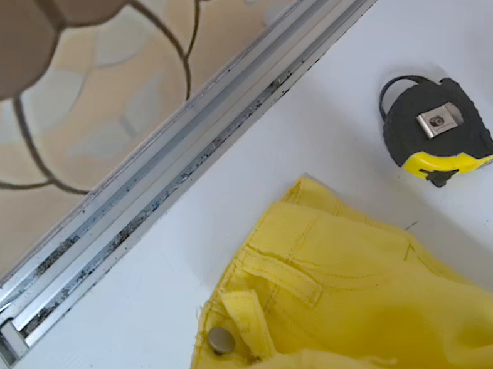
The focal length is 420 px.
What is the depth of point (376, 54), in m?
0.370
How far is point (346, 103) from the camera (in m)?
0.357
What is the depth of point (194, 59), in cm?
36.7
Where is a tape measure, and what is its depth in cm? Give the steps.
Position in the image: (437, 136)
Edge pixels: (387, 147), (473, 103)
Span in the image = √((473 - 387)² + (147 - 103)²) = 97 px
Actual span ≈ 7.1 cm
Distance from the camera = focal length × actual span / span in the image = 420 × 7.1 / 97 = 30.7 cm
